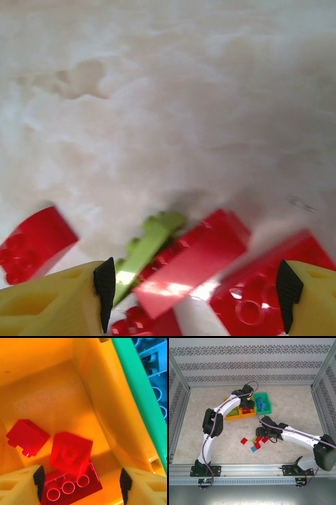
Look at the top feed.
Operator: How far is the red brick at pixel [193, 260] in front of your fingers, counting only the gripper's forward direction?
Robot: Close to 3.4 cm.
